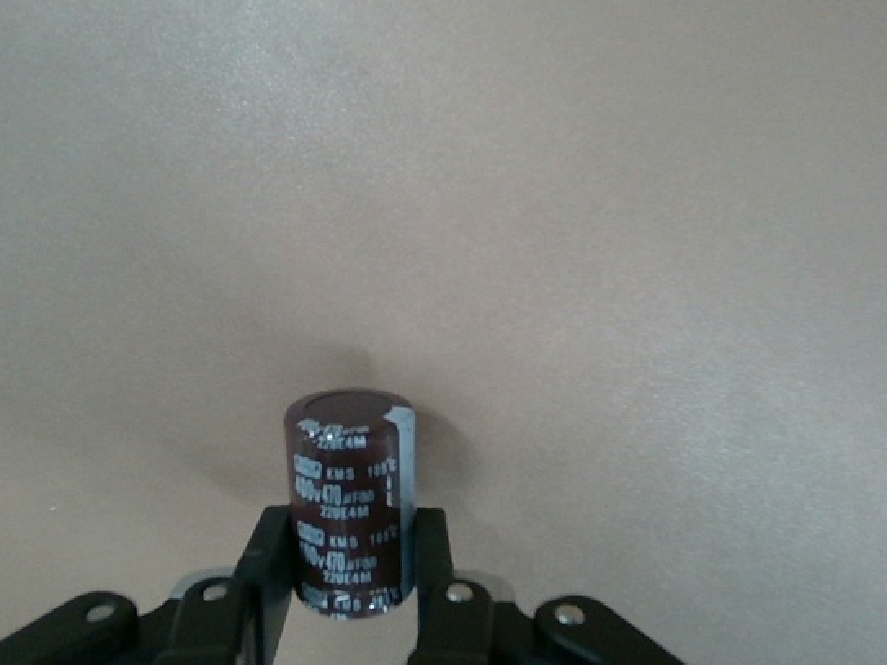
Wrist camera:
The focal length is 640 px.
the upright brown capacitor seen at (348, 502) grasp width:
2.8 centimeters
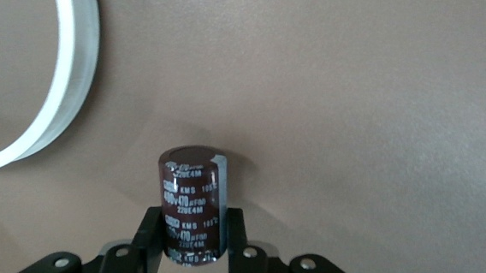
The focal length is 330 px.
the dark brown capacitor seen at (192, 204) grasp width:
2.8 centimeters
